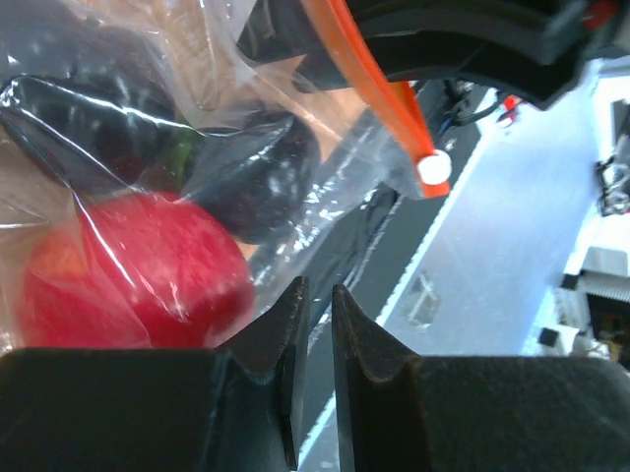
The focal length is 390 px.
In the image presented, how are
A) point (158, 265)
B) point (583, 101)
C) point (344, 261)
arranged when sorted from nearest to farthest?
point (158, 265)
point (344, 261)
point (583, 101)

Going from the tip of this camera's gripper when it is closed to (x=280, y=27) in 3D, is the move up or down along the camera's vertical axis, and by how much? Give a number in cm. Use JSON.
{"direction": "up", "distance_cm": 10.0}

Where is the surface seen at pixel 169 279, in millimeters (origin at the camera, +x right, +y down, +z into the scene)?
(-49, 13, 125)

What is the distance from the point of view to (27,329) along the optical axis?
0.390ft

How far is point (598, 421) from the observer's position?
0.03 meters

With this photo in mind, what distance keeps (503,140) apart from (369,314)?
261 mm

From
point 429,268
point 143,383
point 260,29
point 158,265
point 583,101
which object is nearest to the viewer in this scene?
point 143,383

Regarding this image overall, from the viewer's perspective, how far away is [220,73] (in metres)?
0.20

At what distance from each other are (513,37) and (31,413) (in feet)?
0.41

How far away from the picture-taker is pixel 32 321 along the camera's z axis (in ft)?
0.39

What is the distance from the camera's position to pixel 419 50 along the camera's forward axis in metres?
0.16

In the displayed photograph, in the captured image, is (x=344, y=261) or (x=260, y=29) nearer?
(x=260, y=29)

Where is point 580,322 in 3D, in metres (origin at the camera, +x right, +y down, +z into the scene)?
(0.538, 0.172, 0.789)

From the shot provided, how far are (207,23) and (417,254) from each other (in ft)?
0.79

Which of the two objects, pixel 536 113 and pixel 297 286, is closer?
pixel 297 286

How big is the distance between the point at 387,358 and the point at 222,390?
1.76 inches

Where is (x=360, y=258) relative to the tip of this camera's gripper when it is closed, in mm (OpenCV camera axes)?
(31, -4, 141)

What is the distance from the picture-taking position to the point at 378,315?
31.5 cm

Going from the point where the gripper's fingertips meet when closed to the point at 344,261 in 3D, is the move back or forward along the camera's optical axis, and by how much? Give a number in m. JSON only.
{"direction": "forward", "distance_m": 0.130}

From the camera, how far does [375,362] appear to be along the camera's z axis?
0.238 feet

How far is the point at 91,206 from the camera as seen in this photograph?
0.13 metres

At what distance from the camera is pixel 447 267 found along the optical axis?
0.38 m

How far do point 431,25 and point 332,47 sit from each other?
34 millimetres

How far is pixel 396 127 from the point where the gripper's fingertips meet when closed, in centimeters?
7.3

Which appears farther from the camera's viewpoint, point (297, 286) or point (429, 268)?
point (429, 268)

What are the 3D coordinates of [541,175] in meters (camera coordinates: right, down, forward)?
(0.302, -0.087, 0.520)

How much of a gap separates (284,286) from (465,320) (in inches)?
10.58
